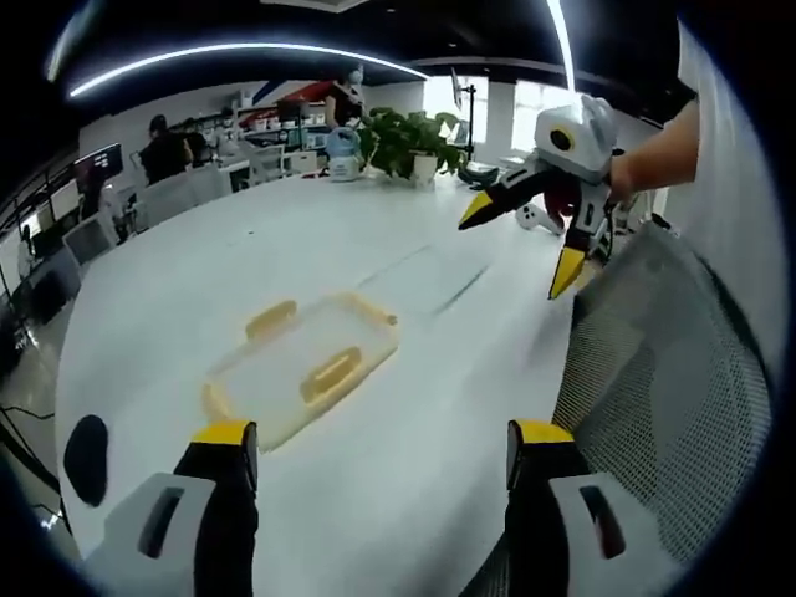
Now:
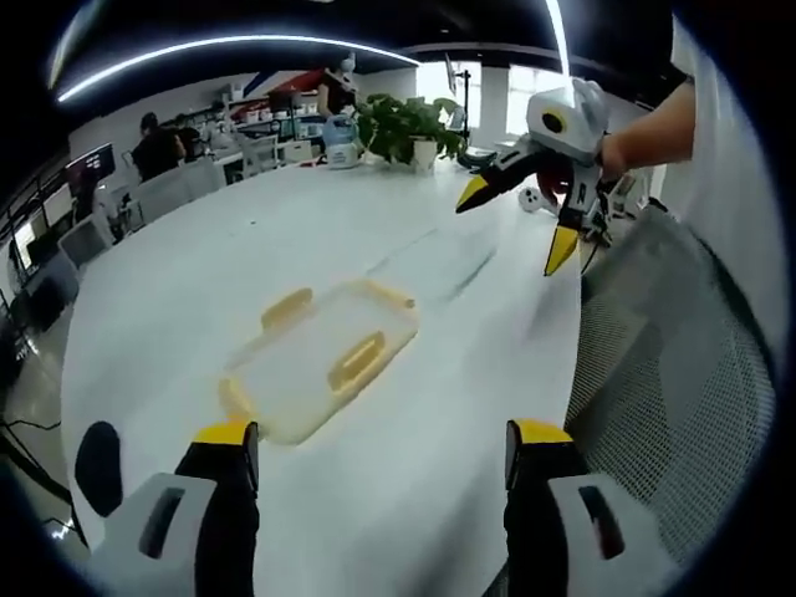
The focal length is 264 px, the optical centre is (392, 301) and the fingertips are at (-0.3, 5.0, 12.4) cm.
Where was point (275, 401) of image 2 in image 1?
[254, 408]
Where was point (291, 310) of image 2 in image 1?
[274, 322]
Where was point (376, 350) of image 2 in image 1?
[350, 365]
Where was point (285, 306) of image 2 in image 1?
[269, 317]
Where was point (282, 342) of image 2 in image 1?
[264, 352]
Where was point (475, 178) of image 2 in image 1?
[479, 195]
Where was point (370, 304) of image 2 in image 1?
[352, 318]
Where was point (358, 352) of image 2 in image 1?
[332, 366]
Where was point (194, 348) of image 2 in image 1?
[183, 352]
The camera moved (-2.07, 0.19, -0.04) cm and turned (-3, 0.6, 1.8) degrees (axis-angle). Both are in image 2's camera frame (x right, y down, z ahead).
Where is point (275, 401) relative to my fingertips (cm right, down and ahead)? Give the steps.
In image 1: (254, 408)
Lens distortion: too large to triangulate
Estimated depth ~ 18.9 cm
Right of the camera ~ -9.6 cm
Down from the camera ~ 8.1 cm
Offset = (right, down, depth) - fingertips = (-9.6, 8.1, 18.9) - (-0.3, 5.0, 12.4) = (-9.3, 3.1, 6.5) cm
Would closing now pinch that exact spot? no
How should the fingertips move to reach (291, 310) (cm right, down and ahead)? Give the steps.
In image 1: (274, 322)
Lens distortion: too large to triangulate
Estimated depth ~ 24.8 cm
Right of the camera ~ -10.0 cm
Down from the camera ~ 0.9 cm
Offset = (right, down, depth) - fingertips = (-10.0, 0.9, 24.8) - (-0.3, 5.0, 12.4) = (-9.7, -4.1, 12.4) cm
Would closing now pinch that exact spot? no
